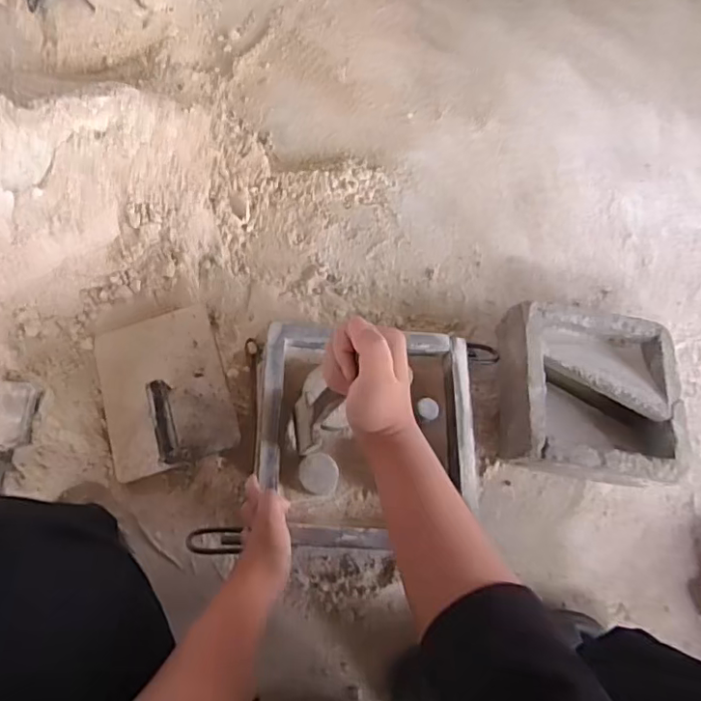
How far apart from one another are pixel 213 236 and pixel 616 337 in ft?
1.828

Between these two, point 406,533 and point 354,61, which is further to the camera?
point 354,61

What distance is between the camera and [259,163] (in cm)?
82.8

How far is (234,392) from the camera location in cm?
71.5

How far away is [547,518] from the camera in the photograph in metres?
0.773

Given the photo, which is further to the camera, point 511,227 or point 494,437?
point 511,227

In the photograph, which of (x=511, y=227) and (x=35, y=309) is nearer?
(x=35, y=309)

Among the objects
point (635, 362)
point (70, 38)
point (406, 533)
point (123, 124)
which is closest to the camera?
point (406, 533)

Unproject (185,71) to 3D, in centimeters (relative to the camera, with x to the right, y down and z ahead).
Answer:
(-28.4, -48.1, 86.7)

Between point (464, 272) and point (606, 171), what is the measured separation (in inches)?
11.77

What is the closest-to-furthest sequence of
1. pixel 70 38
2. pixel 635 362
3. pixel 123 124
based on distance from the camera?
pixel 123 124, pixel 635 362, pixel 70 38

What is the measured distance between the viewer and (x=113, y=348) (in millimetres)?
726

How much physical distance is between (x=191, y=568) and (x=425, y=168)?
0.679 meters

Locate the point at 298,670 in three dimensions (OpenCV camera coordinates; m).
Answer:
(-0.066, 0.367, 0.671)

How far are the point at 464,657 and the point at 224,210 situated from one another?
638 millimetres

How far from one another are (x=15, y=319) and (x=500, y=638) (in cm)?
65.2

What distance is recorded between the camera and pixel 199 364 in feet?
2.374

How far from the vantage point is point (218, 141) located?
805mm

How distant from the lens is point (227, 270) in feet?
2.496

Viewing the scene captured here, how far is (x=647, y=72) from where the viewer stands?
984mm

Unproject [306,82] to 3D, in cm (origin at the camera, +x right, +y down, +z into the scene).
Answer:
(-8.0, -47.9, 92.9)

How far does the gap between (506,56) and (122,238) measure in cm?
72.5

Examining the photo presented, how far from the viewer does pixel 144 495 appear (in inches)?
26.78
